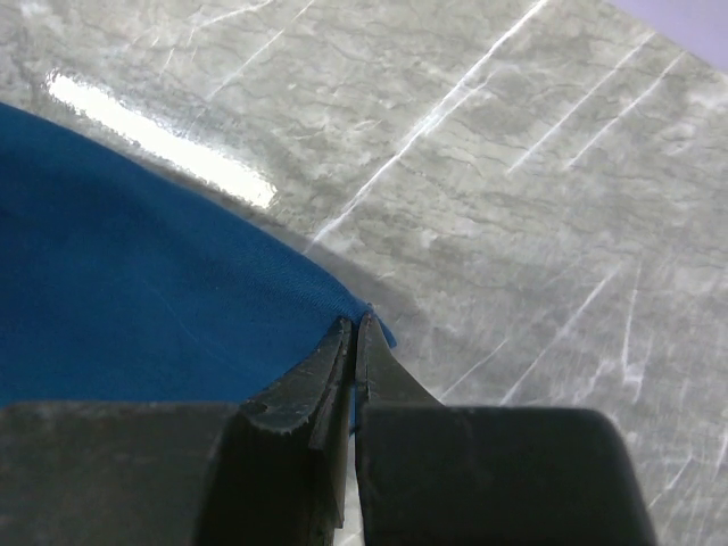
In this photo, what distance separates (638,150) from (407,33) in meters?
0.118

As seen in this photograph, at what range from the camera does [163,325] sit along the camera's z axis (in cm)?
20.2

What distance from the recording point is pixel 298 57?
195 mm

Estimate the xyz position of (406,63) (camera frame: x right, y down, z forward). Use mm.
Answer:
(15, -92, 197)

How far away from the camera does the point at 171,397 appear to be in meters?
0.208

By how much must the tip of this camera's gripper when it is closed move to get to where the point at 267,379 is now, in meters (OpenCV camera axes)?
(-0.043, 0.032, 0.057)

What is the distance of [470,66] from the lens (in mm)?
198

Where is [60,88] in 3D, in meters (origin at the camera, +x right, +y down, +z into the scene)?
(-0.136, -0.080, 0.193)

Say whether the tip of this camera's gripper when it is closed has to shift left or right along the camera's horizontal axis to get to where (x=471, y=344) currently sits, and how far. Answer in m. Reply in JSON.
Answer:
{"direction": "right", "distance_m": 0.051}

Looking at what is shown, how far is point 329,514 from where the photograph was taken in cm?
7.5

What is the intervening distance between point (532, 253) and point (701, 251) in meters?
0.081

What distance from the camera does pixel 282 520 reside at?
2.06 inches

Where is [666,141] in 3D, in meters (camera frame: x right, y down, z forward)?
(0.135, -0.059, 0.204)

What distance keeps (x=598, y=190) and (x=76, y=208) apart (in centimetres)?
23.3

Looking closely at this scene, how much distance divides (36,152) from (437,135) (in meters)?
0.170

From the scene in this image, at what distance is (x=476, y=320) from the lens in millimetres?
208

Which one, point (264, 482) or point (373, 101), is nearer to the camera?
point (264, 482)

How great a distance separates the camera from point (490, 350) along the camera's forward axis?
209 millimetres

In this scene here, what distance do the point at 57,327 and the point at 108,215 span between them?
5.8 centimetres

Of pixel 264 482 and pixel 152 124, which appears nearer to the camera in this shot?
pixel 264 482

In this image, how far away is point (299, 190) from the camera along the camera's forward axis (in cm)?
20.0

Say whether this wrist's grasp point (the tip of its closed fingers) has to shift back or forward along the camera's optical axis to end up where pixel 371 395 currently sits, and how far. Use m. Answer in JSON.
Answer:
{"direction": "back", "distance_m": 0.067}

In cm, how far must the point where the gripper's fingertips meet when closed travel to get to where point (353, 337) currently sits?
2.5

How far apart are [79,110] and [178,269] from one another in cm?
8.1
